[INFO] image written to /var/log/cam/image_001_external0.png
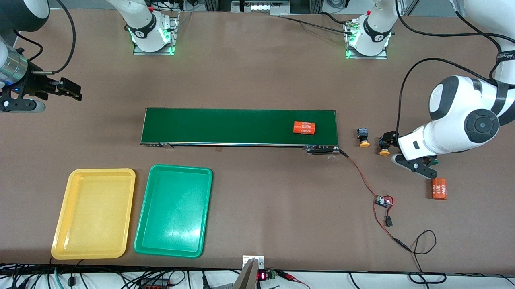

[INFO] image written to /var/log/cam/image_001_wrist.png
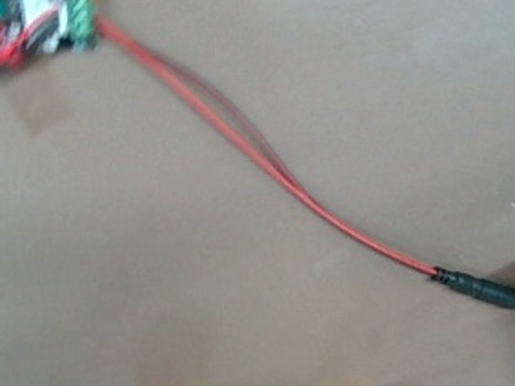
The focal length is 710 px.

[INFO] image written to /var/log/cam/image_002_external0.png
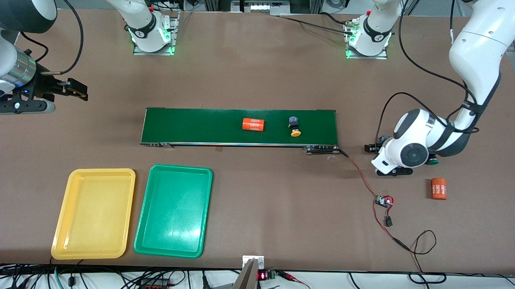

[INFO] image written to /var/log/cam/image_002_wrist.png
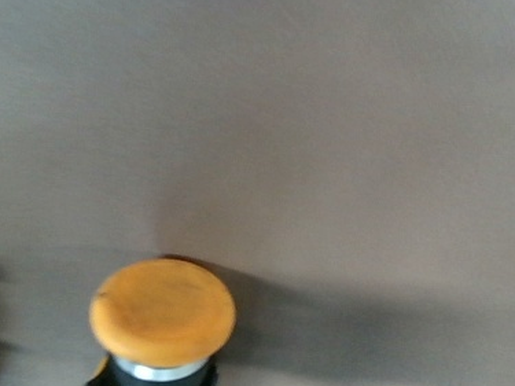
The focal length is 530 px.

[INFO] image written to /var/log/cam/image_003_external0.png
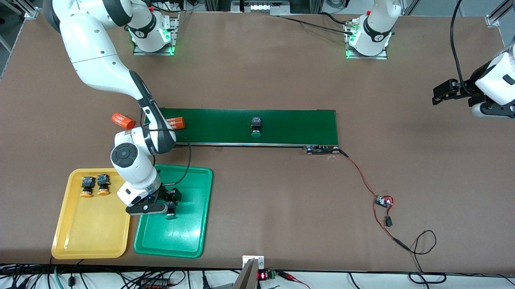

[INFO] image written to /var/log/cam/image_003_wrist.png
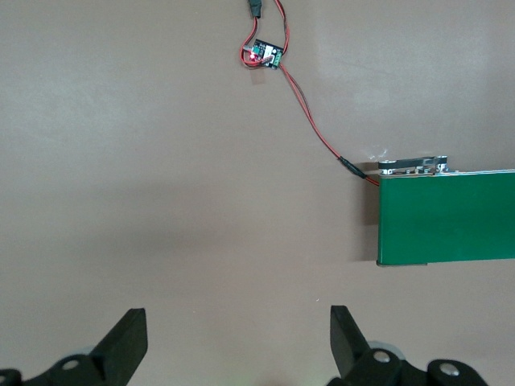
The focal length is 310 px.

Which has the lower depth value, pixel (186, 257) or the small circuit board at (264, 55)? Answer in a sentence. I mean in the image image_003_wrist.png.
The small circuit board at (264, 55) is nearer.
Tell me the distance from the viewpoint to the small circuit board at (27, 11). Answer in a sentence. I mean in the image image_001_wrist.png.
The camera is 12 inches from the small circuit board at (27, 11).
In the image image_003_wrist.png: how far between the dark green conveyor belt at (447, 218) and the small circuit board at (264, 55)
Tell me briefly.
Close to 16 inches.
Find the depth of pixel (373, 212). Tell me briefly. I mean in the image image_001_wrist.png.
About 13 inches from the camera.
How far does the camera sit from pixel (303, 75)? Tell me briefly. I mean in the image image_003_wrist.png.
21 inches or so.
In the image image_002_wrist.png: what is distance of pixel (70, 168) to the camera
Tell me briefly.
Roughly 6 inches.
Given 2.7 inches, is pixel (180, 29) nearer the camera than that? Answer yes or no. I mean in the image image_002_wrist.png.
no
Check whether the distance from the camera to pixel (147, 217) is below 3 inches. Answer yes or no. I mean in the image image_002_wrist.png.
no
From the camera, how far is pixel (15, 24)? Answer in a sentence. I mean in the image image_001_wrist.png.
The camera is 12 inches from pixel (15, 24).
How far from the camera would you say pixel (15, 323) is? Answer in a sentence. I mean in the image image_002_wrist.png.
It's roughly 7 inches from the lens.
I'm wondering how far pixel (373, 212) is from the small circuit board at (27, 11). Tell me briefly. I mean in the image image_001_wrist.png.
Estimated: 7 inches.
